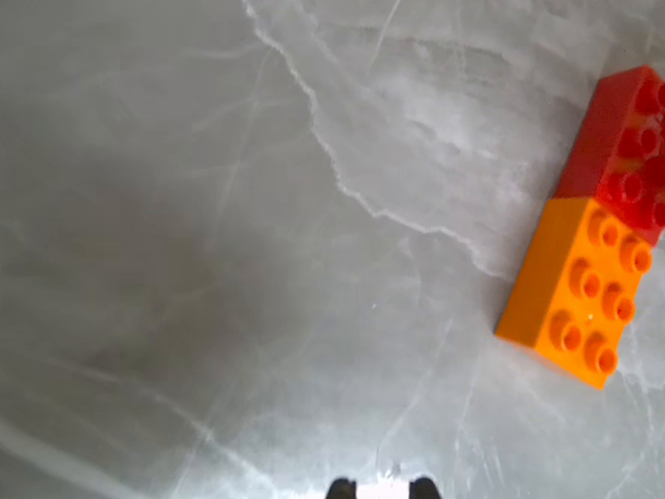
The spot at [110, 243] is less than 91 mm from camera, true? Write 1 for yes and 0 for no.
0
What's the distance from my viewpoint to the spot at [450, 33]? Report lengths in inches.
The depth is 5.9 in.
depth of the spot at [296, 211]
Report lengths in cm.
It's about 13.7 cm away.
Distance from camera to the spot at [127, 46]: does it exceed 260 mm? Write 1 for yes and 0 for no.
0
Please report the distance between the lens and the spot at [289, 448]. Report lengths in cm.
Depth: 14.0 cm.
